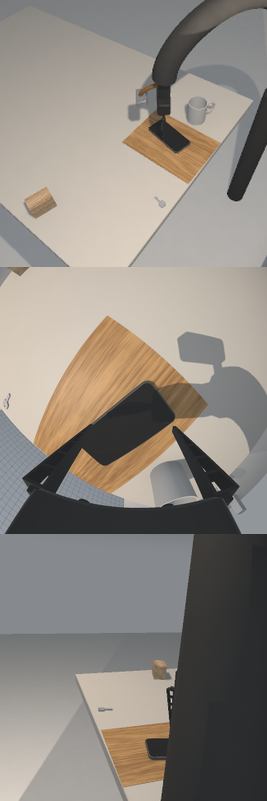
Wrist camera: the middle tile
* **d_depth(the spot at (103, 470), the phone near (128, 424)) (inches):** 1.3
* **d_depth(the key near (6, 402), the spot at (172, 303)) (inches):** 1.1
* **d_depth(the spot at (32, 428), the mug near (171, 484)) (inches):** 1.3
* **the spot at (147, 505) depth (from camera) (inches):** 9.8
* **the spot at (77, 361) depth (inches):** 6.3
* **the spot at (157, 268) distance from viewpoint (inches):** 4.7
